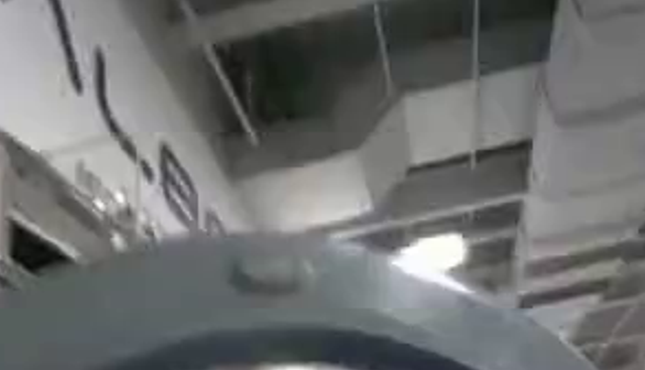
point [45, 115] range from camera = 101.2 in
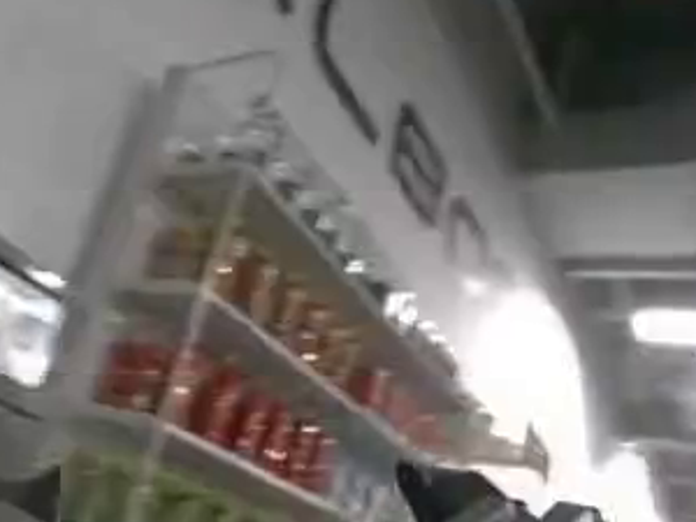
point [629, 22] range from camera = 192.0 in
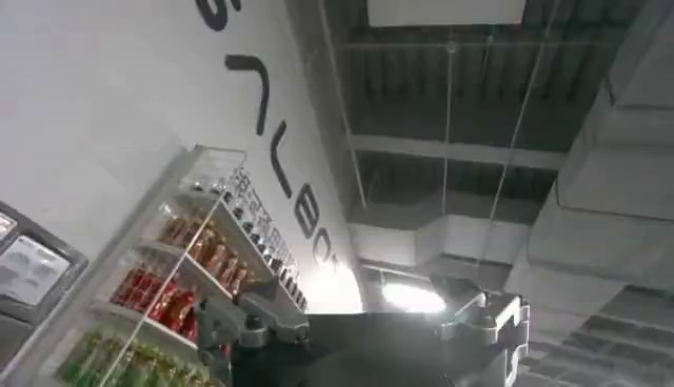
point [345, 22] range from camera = 139.8 in
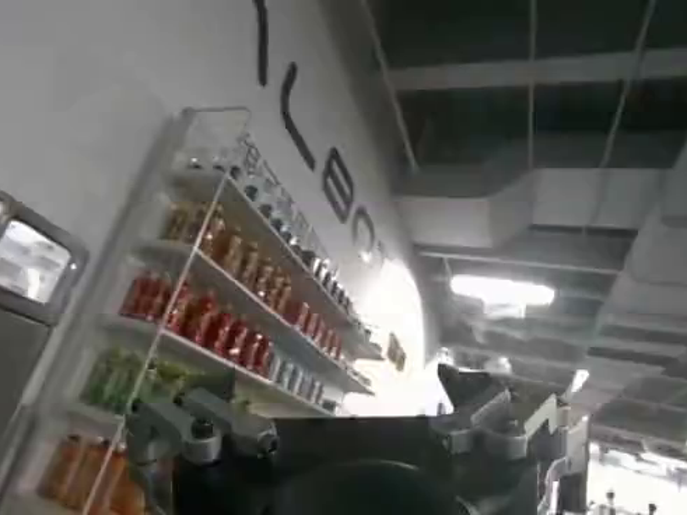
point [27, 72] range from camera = 54.3 in
